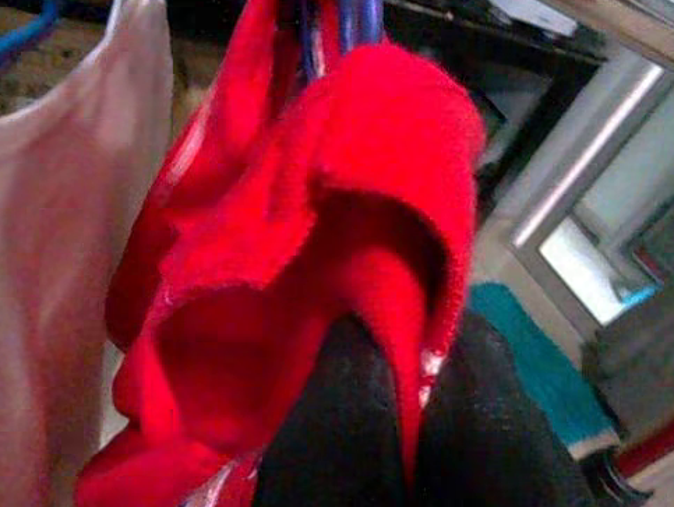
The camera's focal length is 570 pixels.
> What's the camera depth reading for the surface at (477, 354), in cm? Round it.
7 cm.
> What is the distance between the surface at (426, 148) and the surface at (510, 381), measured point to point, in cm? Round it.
3 cm.
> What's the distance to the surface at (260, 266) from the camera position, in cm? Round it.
8 cm.
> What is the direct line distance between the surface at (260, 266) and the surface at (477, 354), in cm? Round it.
3 cm.
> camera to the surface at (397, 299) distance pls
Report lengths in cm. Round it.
7 cm.
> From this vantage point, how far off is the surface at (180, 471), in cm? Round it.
12 cm.
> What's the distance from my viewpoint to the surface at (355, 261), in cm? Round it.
7 cm.
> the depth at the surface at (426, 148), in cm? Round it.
7 cm.
